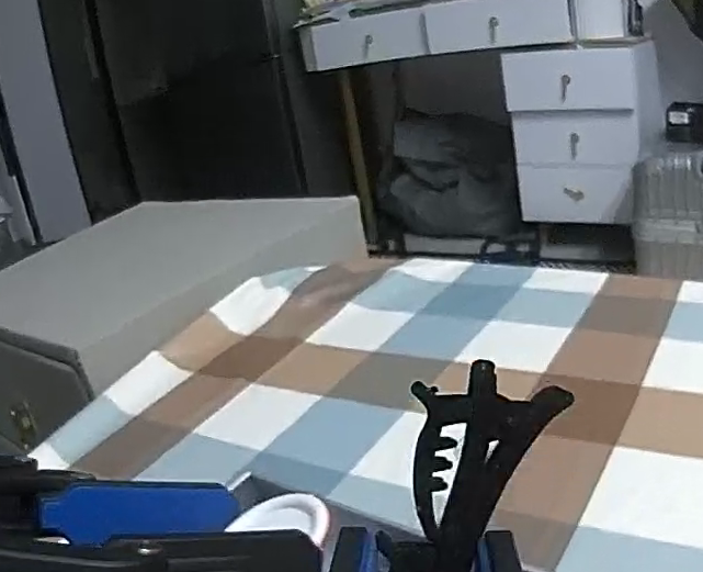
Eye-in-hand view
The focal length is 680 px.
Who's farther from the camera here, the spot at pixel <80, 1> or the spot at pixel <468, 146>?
spot at pixel <80, 1>
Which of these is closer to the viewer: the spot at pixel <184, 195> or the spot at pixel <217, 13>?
spot at pixel <217, 13>
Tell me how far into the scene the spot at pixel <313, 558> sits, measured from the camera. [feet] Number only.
0.5
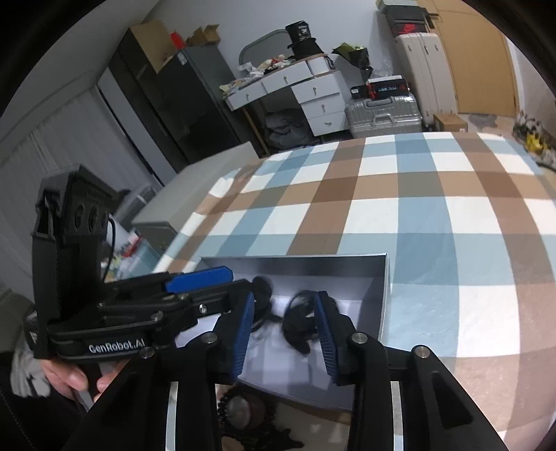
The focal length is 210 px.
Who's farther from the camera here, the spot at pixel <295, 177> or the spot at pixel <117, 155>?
spot at pixel <117, 155>
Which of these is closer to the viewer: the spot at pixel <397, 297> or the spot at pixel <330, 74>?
spot at pixel <397, 297>
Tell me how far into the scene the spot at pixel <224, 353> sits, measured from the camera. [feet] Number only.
0.2
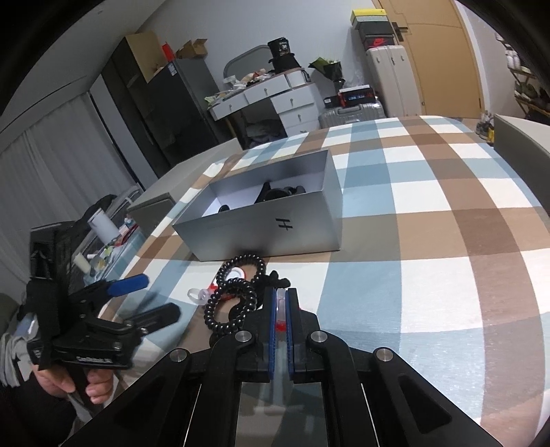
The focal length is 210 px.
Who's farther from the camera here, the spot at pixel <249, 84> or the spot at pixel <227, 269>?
spot at pixel <249, 84>
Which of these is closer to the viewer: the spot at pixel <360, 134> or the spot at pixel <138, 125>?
spot at pixel <360, 134>
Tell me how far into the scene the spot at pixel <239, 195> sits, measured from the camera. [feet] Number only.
1.0
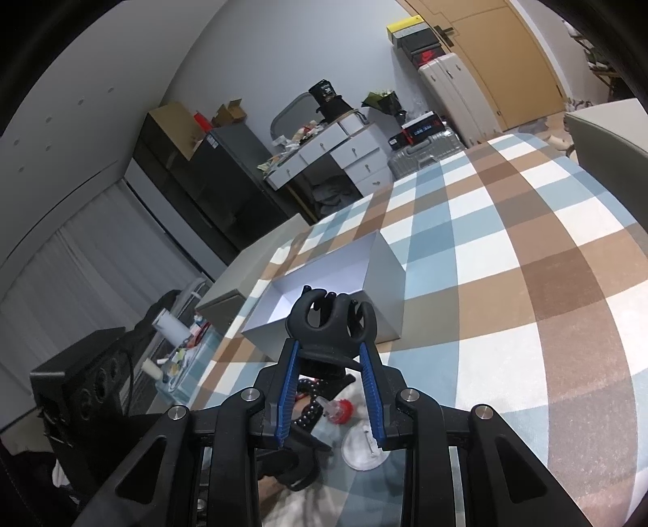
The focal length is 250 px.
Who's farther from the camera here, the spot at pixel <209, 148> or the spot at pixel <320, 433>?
spot at pixel <209, 148>
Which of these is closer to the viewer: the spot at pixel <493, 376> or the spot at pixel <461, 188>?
spot at pixel <493, 376>
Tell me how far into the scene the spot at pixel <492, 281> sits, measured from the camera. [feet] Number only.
0.6
